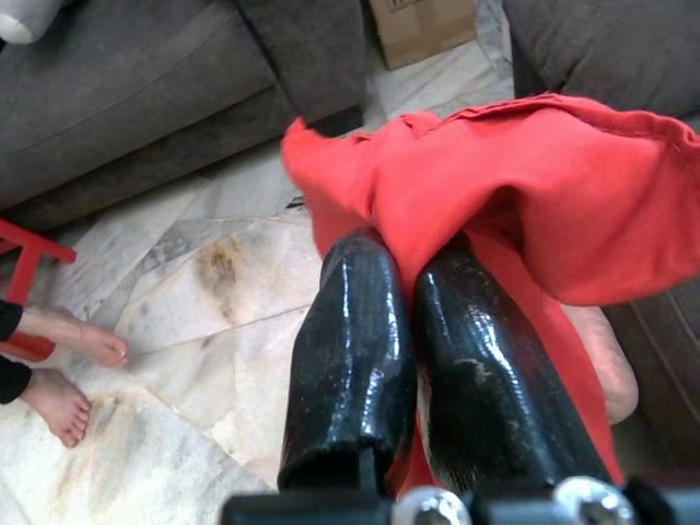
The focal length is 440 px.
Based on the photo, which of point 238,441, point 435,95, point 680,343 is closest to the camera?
point 680,343

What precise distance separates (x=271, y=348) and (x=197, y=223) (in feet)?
1.39

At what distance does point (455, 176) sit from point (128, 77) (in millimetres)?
963

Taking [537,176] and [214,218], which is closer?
[537,176]

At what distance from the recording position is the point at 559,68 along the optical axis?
0.34 metres

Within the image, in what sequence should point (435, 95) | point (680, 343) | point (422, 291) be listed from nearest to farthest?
1. point (422, 291)
2. point (680, 343)
3. point (435, 95)

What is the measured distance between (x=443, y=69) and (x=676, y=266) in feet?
3.71

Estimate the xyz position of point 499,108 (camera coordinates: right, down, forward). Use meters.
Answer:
(0.029, -0.028, 0.086)

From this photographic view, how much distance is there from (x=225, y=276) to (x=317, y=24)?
21.57 inches

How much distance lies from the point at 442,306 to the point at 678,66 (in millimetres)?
358

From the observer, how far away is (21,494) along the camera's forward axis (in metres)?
0.89

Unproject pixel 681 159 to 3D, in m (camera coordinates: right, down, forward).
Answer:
(0.056, -0.016, 0.074)

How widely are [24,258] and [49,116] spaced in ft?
1.27

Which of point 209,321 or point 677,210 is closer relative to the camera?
point 677,210

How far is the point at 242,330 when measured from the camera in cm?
88.9

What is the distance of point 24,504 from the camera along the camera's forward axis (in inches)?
34.36

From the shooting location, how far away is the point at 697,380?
310 millimetres

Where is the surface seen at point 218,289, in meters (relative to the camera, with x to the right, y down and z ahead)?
(-0.283, 0.074, 0.963)

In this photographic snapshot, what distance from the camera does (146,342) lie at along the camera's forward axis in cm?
96.0

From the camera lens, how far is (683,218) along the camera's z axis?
0.08 meters

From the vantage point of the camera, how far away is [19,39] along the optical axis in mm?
804

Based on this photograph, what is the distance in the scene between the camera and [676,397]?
33.8 centimetres
